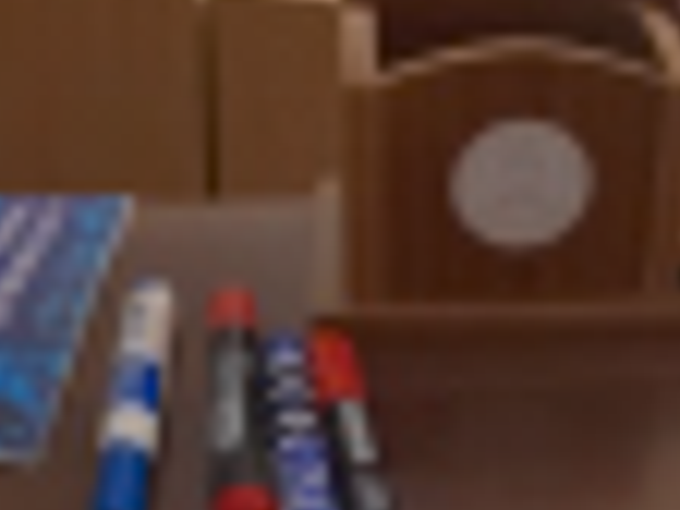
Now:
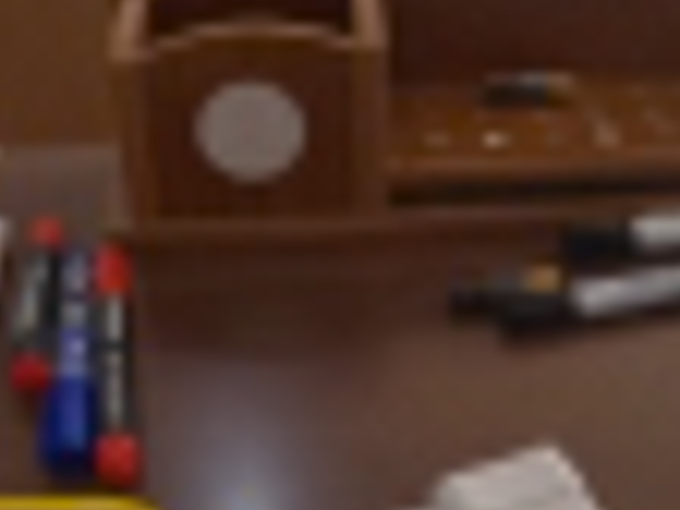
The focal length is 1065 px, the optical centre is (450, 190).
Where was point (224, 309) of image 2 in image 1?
[492, 418]
